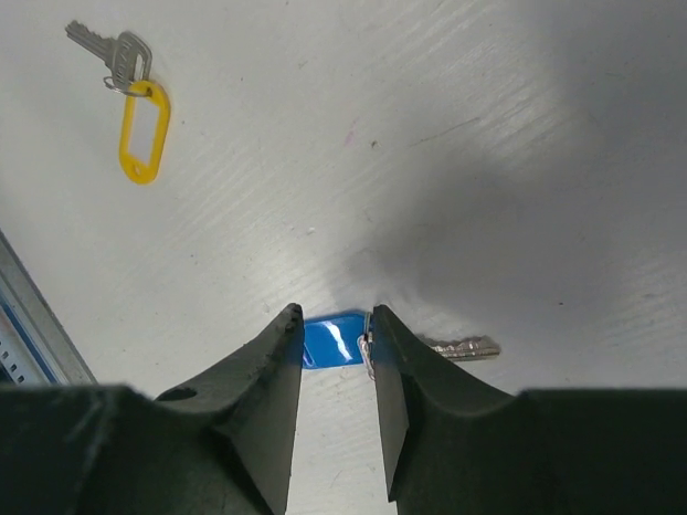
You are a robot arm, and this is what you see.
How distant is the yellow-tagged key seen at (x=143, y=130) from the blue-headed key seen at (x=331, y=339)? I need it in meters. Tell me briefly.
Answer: The blue-headed key seen at (x=331, y=339) and the yellow-tagged key seen at (x=143, y=130) are 0.127 meters apart.
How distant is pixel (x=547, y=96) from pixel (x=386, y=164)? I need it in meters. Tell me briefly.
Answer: Pixel (x=386, y=164) and pixel (x=547, y=96) are 0.053 meters apart.
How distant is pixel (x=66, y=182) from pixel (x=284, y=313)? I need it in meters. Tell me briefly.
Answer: Pixel (x=284, y=313) and pixel (x=66, y=182) are 0.180 meters apart.
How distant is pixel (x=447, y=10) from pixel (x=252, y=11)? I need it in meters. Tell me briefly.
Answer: Pixel (x=252, y=11) and pixel (x=447, y=10) are 0.071 meters apart.
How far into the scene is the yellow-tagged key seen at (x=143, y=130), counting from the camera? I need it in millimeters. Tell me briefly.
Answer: In this image, the depth of the yellow-tagged key seen at (x=143, y=130) is roughly 195 millimeters.
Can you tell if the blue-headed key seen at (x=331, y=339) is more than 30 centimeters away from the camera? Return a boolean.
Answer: false
